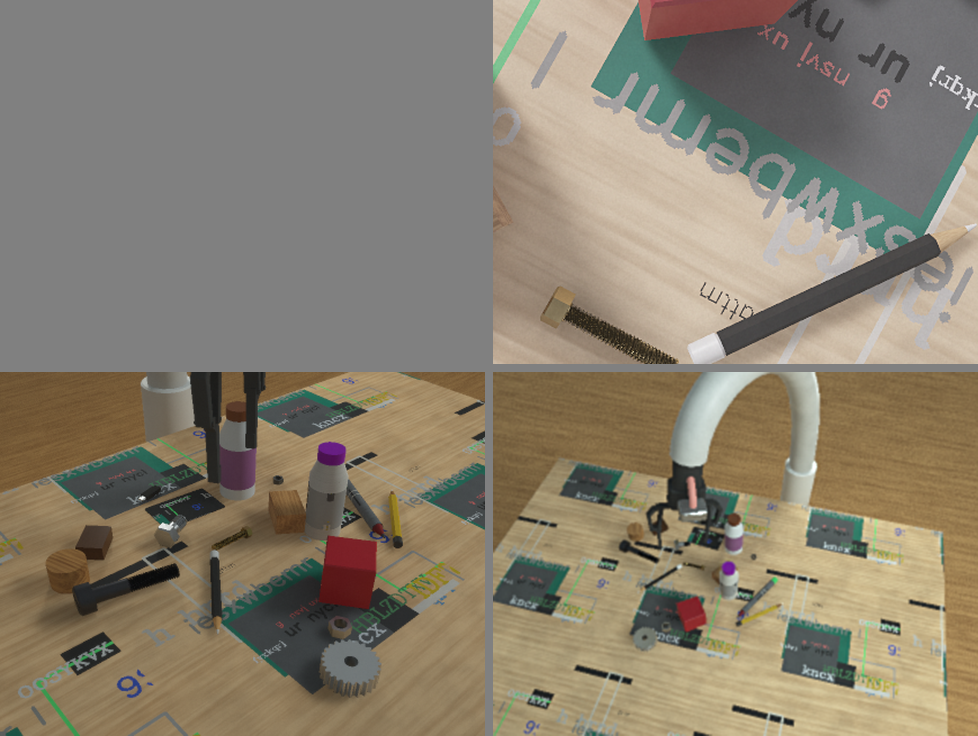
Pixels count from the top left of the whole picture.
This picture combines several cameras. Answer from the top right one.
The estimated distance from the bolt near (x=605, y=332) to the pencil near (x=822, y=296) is 8.2 cm.
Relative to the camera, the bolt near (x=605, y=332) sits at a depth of 24.8 cm.
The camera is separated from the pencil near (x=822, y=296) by 26.2 cm.
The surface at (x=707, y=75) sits 26.4 cm from the camera.
